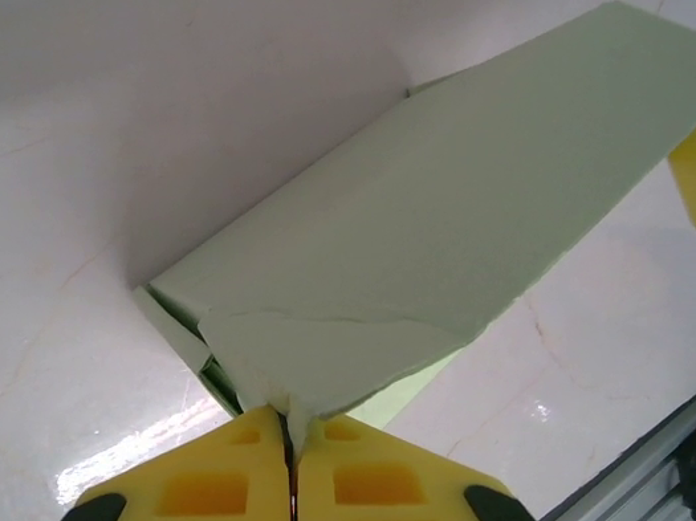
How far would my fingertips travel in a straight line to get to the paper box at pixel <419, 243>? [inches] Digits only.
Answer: 1.8
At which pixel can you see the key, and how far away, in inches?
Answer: No key in this image
